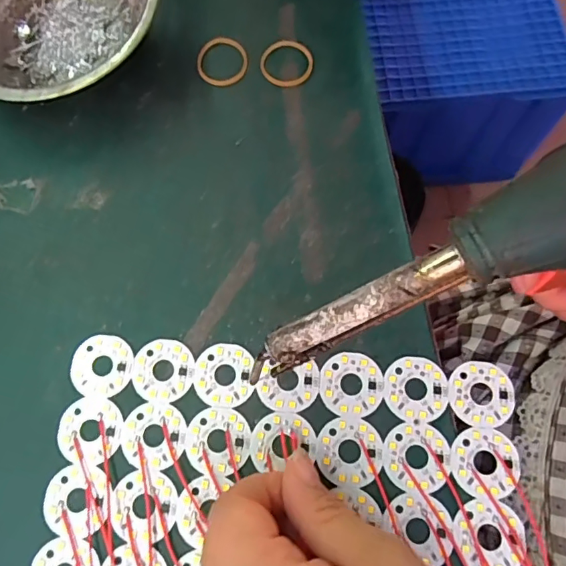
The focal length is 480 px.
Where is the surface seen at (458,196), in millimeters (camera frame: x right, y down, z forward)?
(400, -198, 1113)

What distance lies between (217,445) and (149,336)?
2.51 inches

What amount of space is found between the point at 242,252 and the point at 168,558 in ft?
0.486

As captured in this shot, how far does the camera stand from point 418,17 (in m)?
0.912

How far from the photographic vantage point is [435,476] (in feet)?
0.726

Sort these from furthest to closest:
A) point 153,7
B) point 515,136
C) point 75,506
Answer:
point 515,136 > point 153,7 > point 75,506

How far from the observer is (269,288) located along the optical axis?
25.1cm

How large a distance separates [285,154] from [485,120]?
77.9 centimetres

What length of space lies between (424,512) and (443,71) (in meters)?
0.844

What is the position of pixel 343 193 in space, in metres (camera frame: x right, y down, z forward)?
(0.033, -0.049, 0.265)

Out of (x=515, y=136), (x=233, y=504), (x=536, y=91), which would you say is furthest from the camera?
(x=515, y=136)

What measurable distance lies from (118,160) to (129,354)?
11.4 centimetres

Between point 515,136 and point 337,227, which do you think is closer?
point 337,227

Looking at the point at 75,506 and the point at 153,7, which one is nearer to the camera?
the point at 75,506

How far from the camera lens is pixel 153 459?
8.83 inches

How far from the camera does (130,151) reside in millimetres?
278

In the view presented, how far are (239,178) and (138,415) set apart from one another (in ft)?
0.449

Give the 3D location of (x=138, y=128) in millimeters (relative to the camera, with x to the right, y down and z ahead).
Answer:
(-86, -92, 283)

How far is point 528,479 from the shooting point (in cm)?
28.3

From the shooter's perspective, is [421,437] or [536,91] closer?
[421,437]

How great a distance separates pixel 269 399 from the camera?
0.765 ft

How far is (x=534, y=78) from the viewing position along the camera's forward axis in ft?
2.821

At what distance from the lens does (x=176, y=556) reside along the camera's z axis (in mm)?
212
